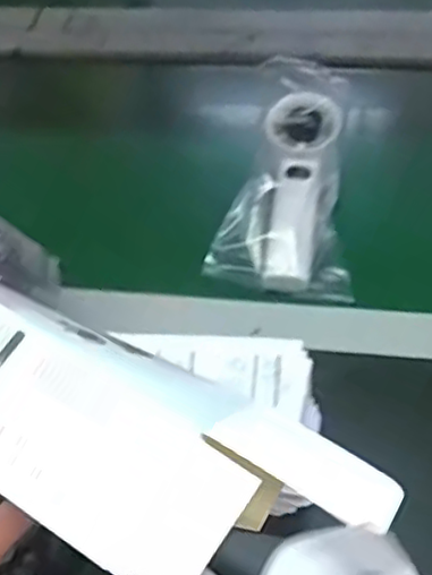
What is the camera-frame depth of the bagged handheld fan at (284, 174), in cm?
55.4
